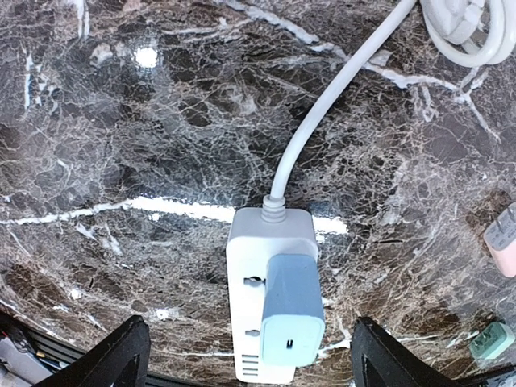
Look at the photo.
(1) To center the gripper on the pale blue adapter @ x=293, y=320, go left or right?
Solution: Right
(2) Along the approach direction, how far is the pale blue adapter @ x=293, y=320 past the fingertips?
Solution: 0.009 m
